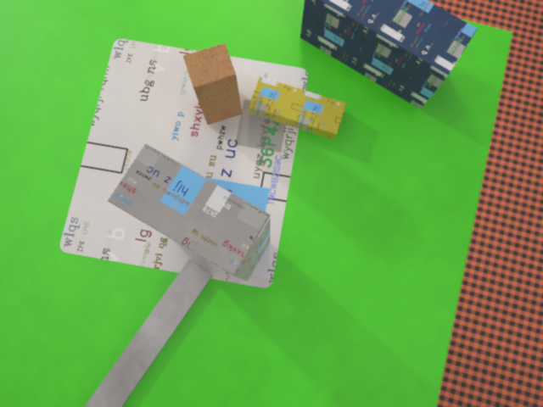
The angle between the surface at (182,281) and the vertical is 90°.
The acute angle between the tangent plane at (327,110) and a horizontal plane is 0°.
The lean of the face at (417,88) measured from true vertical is 0°.
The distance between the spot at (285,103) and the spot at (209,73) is 0.117 m.
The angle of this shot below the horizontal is 79°.
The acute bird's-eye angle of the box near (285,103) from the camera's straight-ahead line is 73°.
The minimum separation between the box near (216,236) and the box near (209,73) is 0.093 m.
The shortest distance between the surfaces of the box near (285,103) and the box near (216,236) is 0.128 m.
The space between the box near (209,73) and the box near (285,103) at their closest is 0.009 m.
